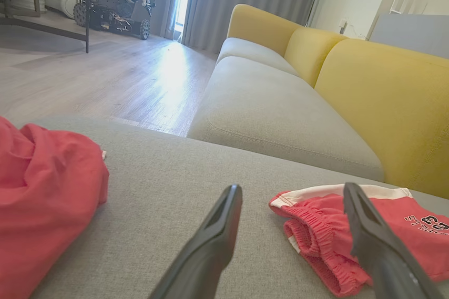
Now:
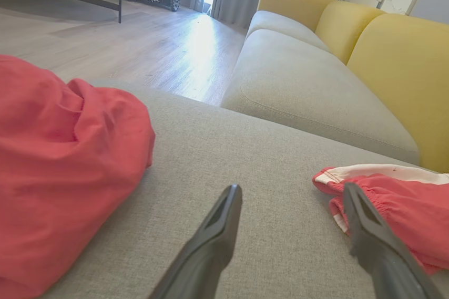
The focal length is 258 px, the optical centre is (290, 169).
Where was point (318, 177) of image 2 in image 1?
[273, 201]
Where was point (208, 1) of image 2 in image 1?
[179, 29]
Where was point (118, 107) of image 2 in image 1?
[70, 150]
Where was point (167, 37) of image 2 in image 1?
[136, 65]
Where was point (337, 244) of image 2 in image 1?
[291, 265]
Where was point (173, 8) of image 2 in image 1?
[142, 36]
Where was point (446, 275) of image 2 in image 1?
hidden
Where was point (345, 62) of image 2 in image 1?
[313, 85]
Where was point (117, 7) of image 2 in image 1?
[84, 37]
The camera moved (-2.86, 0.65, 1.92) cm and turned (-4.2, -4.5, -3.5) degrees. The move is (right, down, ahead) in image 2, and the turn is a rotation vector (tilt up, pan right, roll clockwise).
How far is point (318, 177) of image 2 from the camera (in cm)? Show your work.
Match in image 1: (273, 201)
Lens distortion: small
Without the rotation = (273, 201) rotated by (4.2, 4.5, 3.5) degrees = (292, 181)
Disparity in x = 292 - 318 = -26 px
Pixels from centre = 292 - 290 = 2 px
Depth = (focal length * move right - pixels from centre * move ahead) / disparity = (258 * (-2.86) - 2 * 1.92) / (-26) = (-737.88 - 3.84) / (-26) = -741.72 / (-26) = 28.5 cm
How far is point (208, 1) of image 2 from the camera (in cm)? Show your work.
Match in image 1: (179, 29)
Lens distortion: small
Without the rotation = (179, 29) rotated by (4.2, 4.5, 3.5) degrees = (207, 2)
Disparity in x = 207 - 208 = -1 px, too small to triangulate
Depth by eye ~ 317.4 cm
